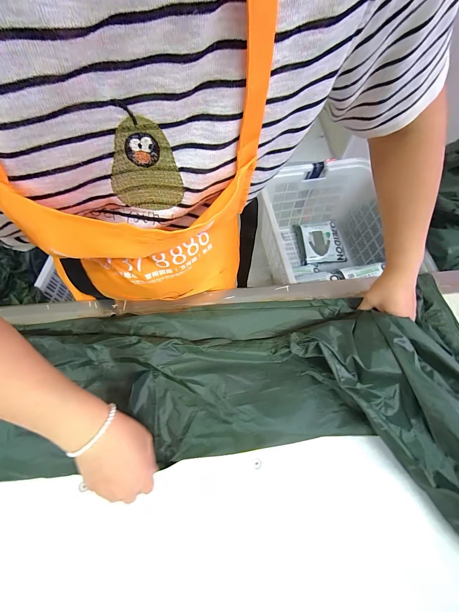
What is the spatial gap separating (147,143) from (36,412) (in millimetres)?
252

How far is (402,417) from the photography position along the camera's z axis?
0.363m

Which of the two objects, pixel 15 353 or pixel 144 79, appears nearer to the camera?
pixel 144 79

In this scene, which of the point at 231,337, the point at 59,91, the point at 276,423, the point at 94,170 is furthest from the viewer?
the point at 231,337

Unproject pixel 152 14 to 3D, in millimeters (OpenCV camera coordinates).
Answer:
(-38, -145, 129)

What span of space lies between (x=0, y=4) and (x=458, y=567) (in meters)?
0.763

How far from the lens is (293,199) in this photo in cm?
134.0

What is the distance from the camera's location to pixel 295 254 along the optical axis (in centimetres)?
143.6

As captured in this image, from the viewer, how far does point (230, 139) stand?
0.191 meters

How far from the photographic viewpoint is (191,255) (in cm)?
37.4

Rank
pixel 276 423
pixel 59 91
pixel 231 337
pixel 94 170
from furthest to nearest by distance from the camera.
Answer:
1. pixel 231 337
2. pixel 276 423
3. pixel 94 170
4. pixel 59 91

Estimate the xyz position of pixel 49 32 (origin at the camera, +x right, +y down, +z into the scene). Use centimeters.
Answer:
(-8.2, -12.4, 11.8)

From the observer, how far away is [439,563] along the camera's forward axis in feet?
1.385

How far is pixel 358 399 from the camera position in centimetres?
35.6

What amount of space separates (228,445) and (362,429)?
0.624ft

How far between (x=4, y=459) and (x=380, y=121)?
0.589 meters

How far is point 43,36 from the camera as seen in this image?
4.70 inches

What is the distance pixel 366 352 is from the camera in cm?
37.0

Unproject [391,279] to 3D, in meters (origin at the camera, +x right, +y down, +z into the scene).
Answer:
(0.247, -0.040, 0.396)

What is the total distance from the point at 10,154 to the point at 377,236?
4.500 feet

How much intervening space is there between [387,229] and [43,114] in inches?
16.21

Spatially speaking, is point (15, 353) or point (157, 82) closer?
point (157, 82)

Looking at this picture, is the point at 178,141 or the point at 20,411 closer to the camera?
the point at 178,141
